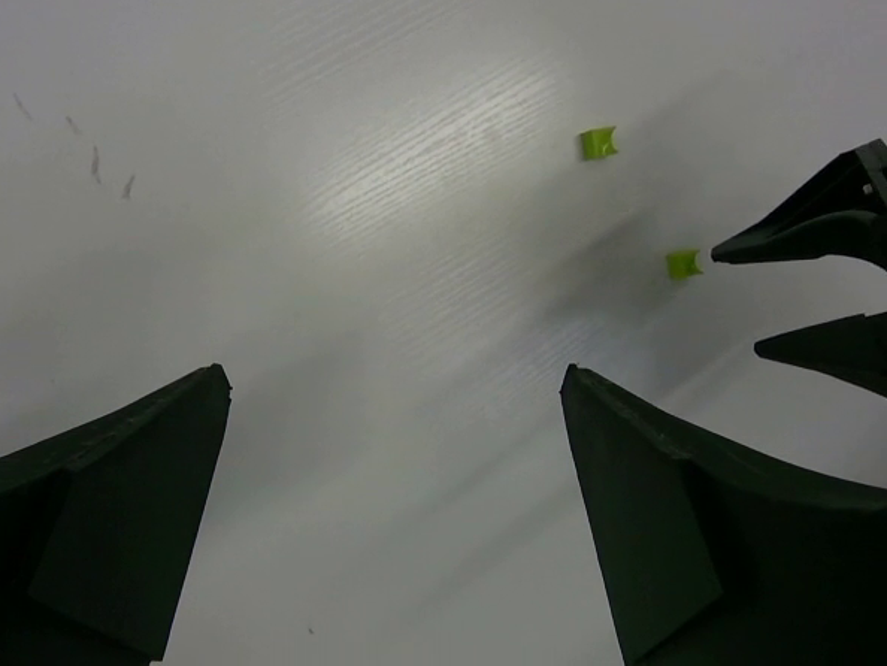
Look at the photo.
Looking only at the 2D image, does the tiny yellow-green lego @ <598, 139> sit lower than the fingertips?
no

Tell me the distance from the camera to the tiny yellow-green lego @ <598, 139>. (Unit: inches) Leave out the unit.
13.3

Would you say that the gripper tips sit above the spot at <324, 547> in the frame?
yes

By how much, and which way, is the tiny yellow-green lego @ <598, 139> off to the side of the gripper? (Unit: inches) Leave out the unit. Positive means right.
4.4

